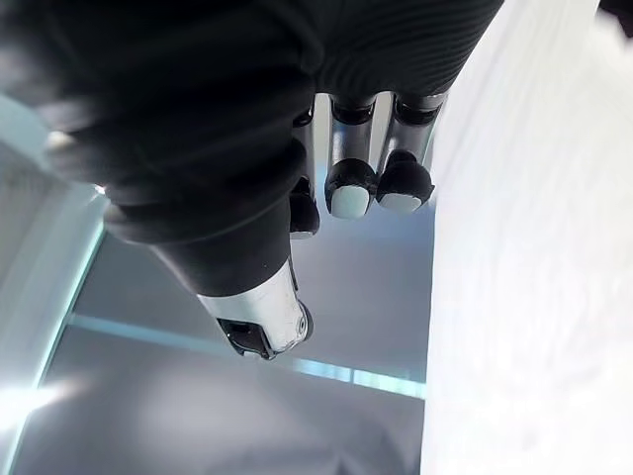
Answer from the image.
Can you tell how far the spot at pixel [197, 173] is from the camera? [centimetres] 5.0 centimetres
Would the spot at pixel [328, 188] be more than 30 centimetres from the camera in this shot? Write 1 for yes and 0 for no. 0
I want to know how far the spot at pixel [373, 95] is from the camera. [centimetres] 10.1 centimetres
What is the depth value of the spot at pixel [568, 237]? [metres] 0.402 metres
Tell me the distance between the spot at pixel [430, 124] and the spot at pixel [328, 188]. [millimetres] 52 millimetres
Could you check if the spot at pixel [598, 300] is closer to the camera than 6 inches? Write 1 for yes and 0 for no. 0
